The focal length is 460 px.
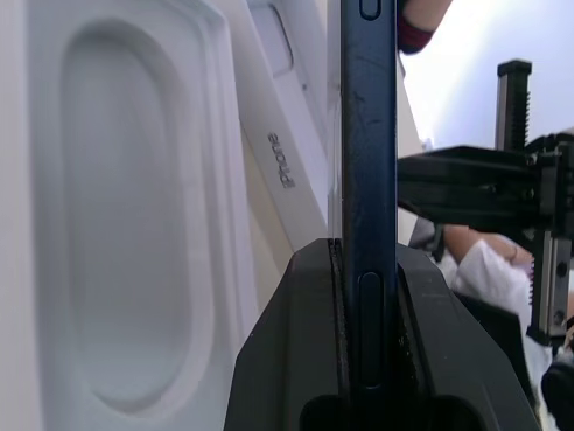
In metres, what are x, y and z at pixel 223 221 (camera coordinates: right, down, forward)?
(-0.028, 0.003, 0.209)

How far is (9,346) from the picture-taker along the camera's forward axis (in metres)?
0.122

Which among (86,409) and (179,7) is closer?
(86,409)

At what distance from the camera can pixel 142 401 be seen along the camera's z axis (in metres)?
0.157

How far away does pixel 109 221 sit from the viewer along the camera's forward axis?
6.02 inches

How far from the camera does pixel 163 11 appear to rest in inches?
7.31

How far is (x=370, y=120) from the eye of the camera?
0.069 metres

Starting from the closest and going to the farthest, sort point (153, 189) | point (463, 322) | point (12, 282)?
point (463, 322) < point (12, 282) < point (153, 189)

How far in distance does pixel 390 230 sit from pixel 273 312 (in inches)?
0.88

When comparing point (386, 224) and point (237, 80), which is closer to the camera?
point (386, 224)

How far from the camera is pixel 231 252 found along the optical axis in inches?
8.28

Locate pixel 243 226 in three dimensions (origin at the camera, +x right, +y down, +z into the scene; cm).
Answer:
(-2.0, 0.5, 22.1)

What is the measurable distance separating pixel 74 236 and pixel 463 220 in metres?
0.136

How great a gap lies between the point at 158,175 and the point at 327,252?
0.357 feet

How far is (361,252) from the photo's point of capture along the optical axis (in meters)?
0.068

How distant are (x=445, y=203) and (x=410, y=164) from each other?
0.020 m

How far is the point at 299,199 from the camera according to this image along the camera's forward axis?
255 millimetres

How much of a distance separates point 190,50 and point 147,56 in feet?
0.085

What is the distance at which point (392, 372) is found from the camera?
6.6 centimetres

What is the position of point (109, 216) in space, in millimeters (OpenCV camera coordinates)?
(-58, 0, 153)

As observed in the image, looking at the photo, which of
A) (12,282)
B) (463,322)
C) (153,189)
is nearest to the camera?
(463,322)

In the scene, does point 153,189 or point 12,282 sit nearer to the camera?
point 12,282
